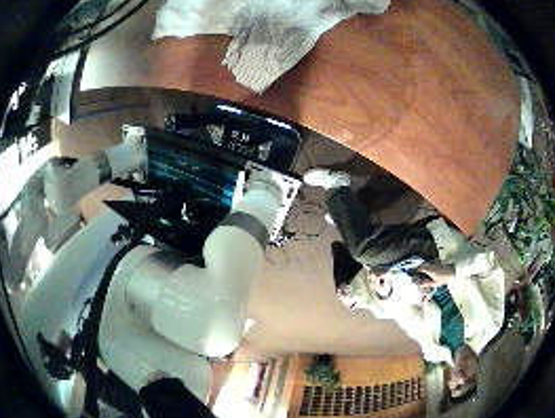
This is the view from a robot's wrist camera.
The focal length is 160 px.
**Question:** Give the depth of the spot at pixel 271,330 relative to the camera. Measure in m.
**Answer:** 2.744 m, roughly.

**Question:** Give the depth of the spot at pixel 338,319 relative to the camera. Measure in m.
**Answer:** 2.027 m, roughly.

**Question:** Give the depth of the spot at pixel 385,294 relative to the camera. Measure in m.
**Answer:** 0.544 m, roughly.

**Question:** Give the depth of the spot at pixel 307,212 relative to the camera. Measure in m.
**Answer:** 1.214 m, roughly.

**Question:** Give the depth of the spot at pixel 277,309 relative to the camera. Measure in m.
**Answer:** 2.171 m, roughly.

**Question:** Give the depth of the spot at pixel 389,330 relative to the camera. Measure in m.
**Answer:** 2.015 m, roughly.

